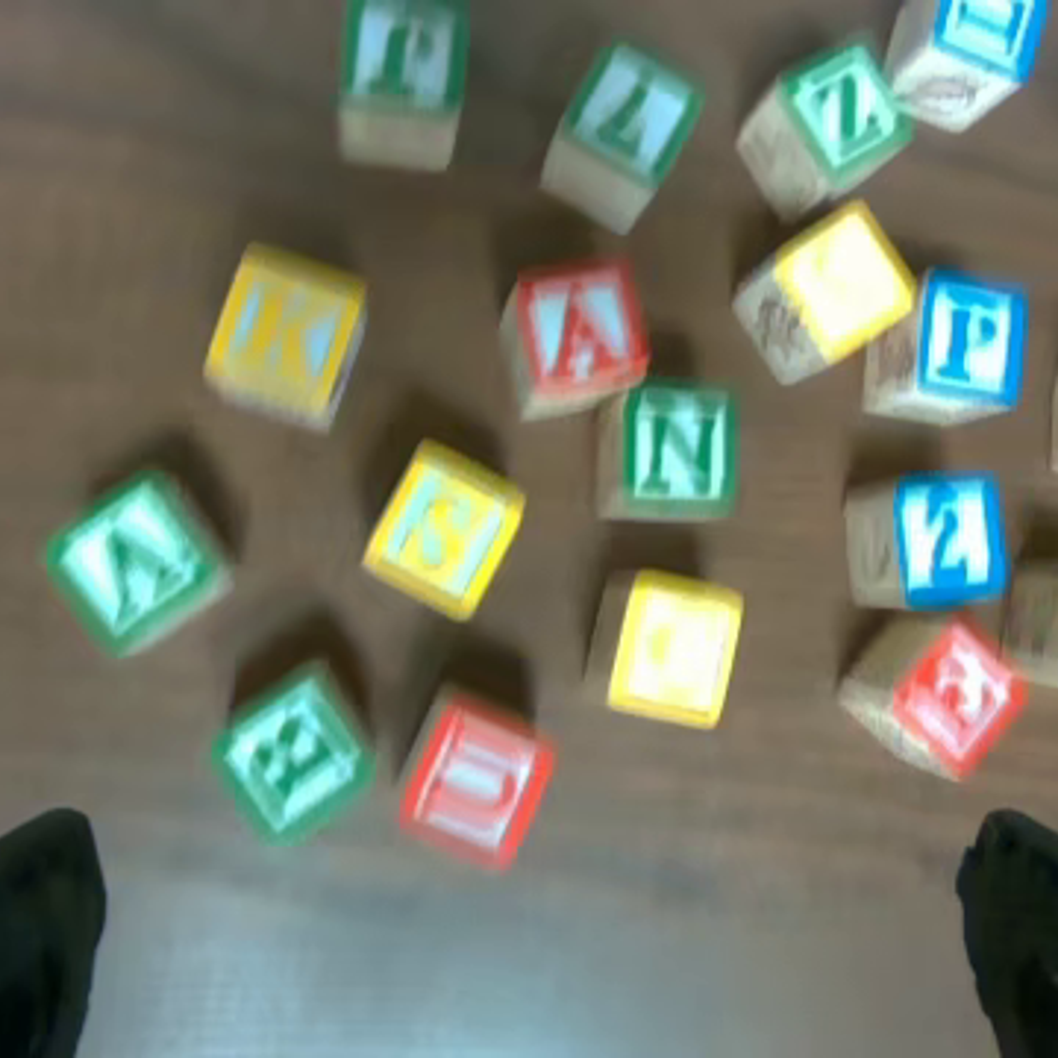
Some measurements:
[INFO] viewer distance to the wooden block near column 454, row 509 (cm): 23.3
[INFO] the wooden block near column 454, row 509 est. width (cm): 3.1
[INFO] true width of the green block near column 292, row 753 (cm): 3.3
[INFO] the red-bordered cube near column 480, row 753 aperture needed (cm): 3.2
